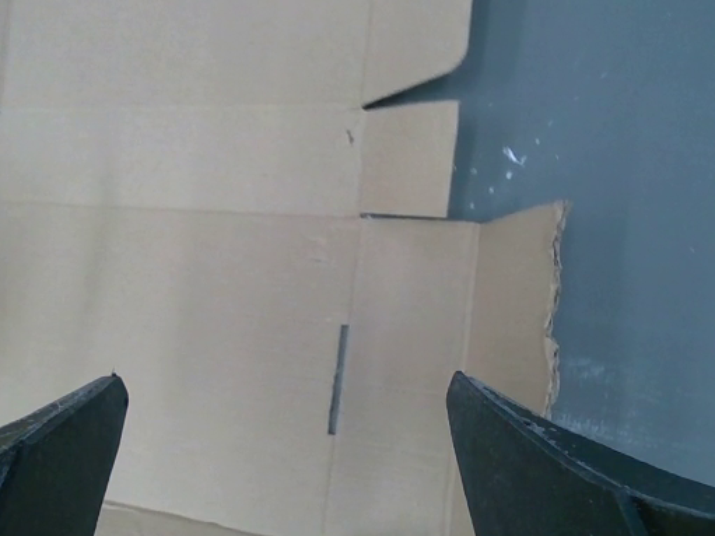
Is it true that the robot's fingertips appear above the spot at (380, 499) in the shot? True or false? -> True.
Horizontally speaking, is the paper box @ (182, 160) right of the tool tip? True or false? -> False.
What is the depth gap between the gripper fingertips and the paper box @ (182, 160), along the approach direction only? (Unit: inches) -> The remaining forward travel before the fingers are even with the paper box @ (182, 160) is 8.4in.
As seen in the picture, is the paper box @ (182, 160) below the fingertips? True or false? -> False.
